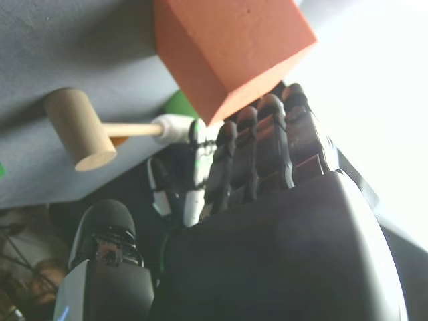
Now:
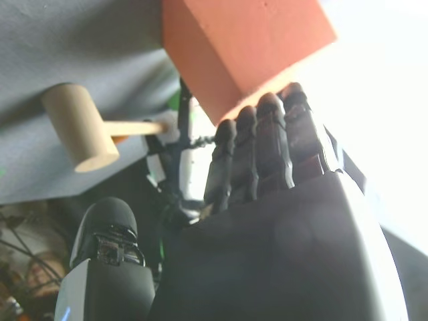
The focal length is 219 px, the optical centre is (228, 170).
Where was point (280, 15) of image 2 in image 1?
[262, 21]
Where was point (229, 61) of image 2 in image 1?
[215, 63]
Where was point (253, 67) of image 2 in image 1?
[237, 69]
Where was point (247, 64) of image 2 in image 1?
[232, 66]
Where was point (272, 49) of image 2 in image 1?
[255, 52]
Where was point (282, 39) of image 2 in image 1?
[265, 43]
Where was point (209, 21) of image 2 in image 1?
[196, 28]
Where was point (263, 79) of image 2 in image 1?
[248, 80]
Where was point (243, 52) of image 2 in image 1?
[228, 55]
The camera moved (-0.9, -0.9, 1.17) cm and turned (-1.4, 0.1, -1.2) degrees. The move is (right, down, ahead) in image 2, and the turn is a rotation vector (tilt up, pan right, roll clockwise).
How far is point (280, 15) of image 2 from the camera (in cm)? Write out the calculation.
Same point in image 1: (262, 21)
Lens distortion: small
Corrected for the turn = (262, 21) rotated by (1.4, -0.1, 1.2) degrees = (265, 14)
Parallax in x = 265 − 280 = -15 px
Pixels from centre = 265 − 228 = 37 px
Depth = (focal length × move right − pixels from centre × move ahead) ÷ parallax = (219 × (-0.9) − 37 × 1.17) ÷ (-15) = (-197.1 − 43.29) ÷ (-15) = -240.39 ÷ (-15) = 16.0 cm
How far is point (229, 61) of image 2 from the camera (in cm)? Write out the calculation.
Same point in image 1: (215, 63)
Lens distortion: small
Corrected for the turn = (215, 63) rotated by (1.4, -0.1, 1.2) degrees = (217, 56)
Parallax in x = 217 − 229 = -12 px
Pixels from centre = 217 − 228 = -11 px
Depth = (focal length × move right − pixels from centre × move ahead) ÷ parallax = (219 × (-0.9) − (-11) × 1.17) ÷ (-12) = (-197.1 − (-12.87)) ÷ (-12) = -184.23 ÷ (-12) = 15.4 cm
